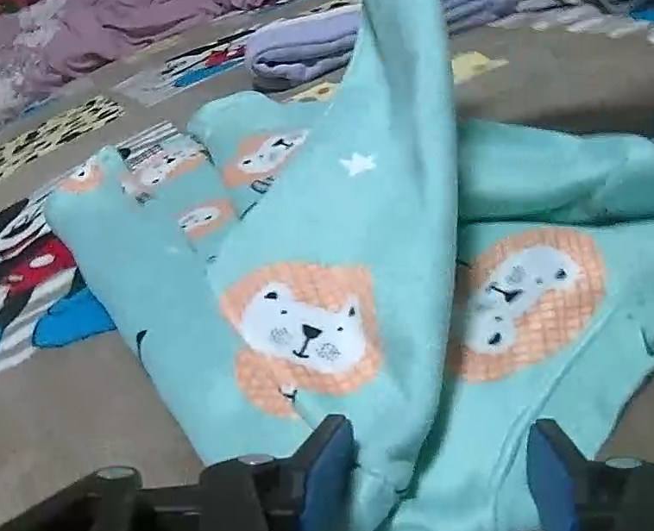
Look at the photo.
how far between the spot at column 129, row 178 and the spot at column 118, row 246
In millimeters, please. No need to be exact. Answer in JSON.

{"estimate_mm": 112}

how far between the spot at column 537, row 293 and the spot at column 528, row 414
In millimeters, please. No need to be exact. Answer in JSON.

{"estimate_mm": 45}

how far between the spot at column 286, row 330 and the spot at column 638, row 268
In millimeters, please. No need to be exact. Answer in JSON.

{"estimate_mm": 110}

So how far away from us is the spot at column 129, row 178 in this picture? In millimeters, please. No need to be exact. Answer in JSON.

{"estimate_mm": 412}

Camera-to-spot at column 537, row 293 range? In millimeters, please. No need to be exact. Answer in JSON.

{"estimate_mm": 187}

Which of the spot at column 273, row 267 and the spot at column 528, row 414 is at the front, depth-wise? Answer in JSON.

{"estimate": "spot at column 528, row 414"}

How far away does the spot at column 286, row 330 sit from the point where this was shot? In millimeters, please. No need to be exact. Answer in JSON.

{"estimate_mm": 200}

